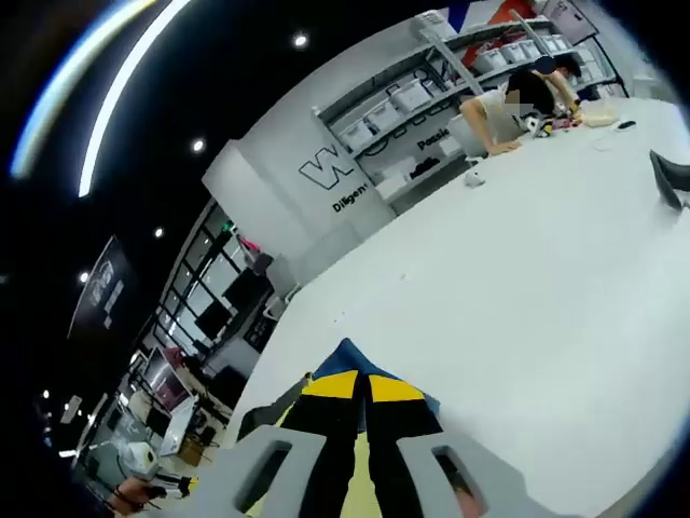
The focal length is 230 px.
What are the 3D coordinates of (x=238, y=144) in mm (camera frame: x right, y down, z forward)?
(-1525, -1599, 2262)

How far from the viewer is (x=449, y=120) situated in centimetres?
213.3

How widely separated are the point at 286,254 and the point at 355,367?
2.73 m

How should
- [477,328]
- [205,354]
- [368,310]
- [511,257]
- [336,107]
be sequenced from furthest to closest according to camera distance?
[205,354]
[336,107]
[368,310]
[511,257]
[477,328]

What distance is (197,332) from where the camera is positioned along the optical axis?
407.9 cm

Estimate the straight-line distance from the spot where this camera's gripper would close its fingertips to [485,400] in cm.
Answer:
17.7

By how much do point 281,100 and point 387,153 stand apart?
153.3 centimetres

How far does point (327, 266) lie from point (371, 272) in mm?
628

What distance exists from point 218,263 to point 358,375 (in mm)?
4273

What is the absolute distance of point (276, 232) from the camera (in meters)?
2.60

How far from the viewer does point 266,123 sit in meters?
2.27

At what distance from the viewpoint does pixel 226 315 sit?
108.68 inches

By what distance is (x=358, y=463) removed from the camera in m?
0.23

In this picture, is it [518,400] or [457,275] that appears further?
[457,275]

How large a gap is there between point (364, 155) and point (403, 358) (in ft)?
8.34

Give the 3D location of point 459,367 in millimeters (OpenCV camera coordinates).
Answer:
(135, 130, 265)

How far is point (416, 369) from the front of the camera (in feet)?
1.03

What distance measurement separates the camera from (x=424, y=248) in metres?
0.62

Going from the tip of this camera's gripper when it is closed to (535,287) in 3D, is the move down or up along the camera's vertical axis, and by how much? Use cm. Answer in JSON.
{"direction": "up", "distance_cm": 3.0}

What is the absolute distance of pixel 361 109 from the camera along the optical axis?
216.0cm

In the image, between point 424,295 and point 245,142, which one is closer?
point 424,295

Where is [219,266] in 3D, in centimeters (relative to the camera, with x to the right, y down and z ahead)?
(-252.3, -7.9, 355.5)

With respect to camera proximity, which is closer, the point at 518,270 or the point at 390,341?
the point at 518,270

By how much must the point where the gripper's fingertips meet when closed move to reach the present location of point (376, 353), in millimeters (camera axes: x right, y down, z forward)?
(22, 102, 284)

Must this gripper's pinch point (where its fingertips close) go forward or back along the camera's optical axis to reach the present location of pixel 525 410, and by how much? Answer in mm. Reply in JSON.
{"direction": "forward", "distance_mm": 25}

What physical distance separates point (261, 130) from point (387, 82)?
1658 millimetres

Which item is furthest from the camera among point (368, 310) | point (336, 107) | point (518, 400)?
point (336, 107)
